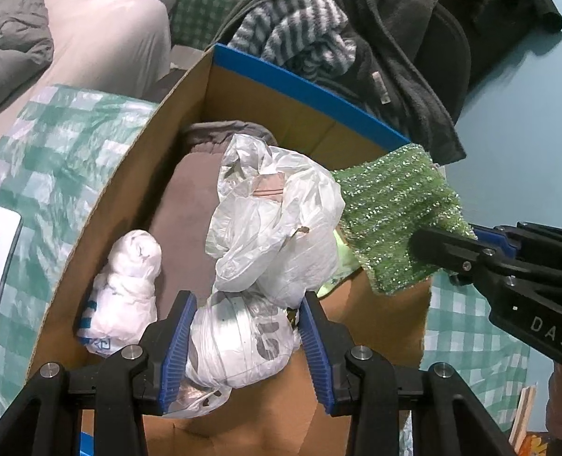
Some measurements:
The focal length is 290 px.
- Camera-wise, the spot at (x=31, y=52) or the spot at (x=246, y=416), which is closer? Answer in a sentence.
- In the depth comparison of the spot at (x=31, y=52) and the spot at (x=246, y=416), the closer one is the spot at (x=246, y=416).
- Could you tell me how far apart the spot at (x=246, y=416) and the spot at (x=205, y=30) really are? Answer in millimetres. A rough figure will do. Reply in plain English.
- Straight-line distance, the spot at (x=246, y=416) to the spot at (x=205, y=30): 1523 mm.
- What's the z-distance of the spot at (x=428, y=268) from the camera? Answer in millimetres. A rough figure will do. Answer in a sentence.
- The spot at (x=428, y=268) is at a depth of 148 mm.
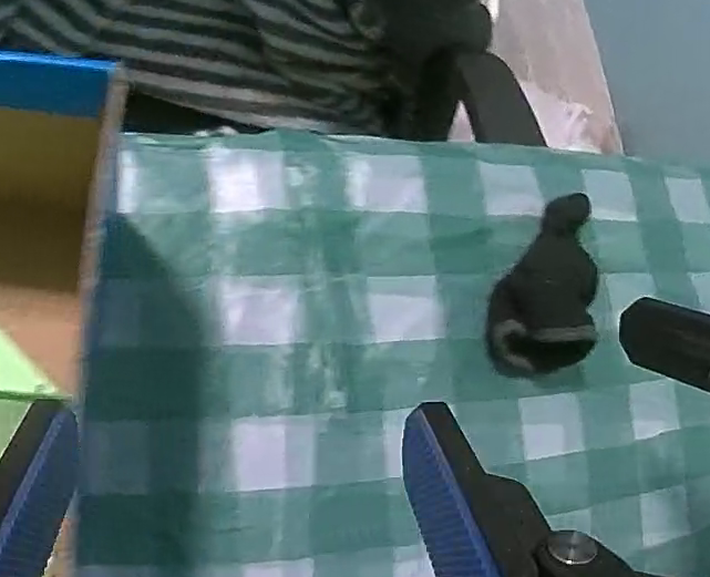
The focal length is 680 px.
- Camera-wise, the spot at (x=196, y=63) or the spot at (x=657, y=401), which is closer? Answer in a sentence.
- In the depth comparison of the spot at (x=196, y=63) and the spot at (x=657, y=401), the closer one is the spot at (x=657, y=401).
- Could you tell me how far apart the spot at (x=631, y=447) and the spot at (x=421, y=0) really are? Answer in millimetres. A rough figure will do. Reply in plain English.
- Straight-line distance, the spot at (x=631, y=447) to the spot at (x=421, y=0): 307 mm.
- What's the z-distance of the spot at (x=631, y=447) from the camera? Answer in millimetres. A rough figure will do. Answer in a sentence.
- The spot at (x=631, y=447) is at a depth of 327 mm.
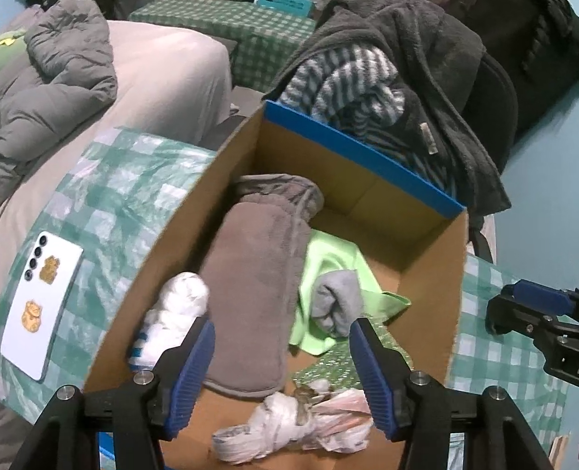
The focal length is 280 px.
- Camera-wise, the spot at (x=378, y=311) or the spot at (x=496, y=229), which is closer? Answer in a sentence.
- In the depth comparison of the spot at (x=378, y=311) and the spot at (x=496, y=229), the closer one is the spot at (x=378, y=311).
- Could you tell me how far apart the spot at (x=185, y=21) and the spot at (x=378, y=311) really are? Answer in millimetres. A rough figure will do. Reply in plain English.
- Straight-line distance, the spot at (x=185, y=21) to the spot at (x=378, y=311): 1592 mm.
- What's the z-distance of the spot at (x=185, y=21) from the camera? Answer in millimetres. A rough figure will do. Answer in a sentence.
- The spot at (x=185, y=21) is at a depth of 1096 mm.
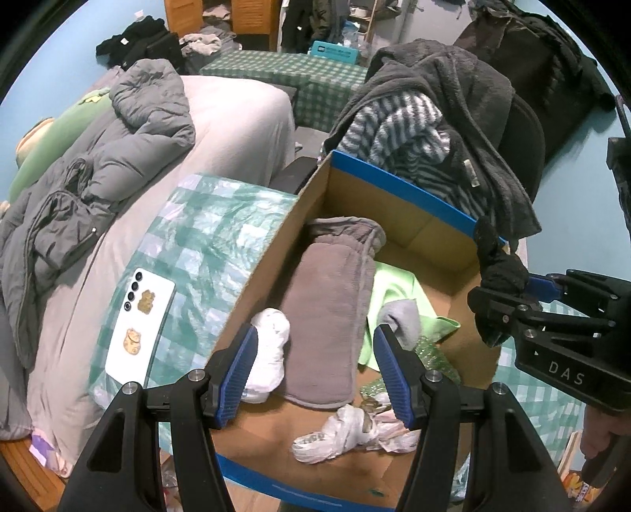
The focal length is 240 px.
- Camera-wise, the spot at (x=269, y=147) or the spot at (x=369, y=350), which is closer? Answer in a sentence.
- In the depth comparison of the spot at (x=269, y=147) and the spot at (x=369, y=350), the closer one is the spot at (x=369, y=350).
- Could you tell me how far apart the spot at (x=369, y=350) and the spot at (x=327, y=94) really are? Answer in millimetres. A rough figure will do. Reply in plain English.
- Straight-line distance, the spot at (x=369, y=350) to the spot at (x=327, y=94): 1366 mm.
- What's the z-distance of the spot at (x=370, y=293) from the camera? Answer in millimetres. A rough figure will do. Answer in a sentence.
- The spot at (x=370, y=293) is at a depth of 258 mm.
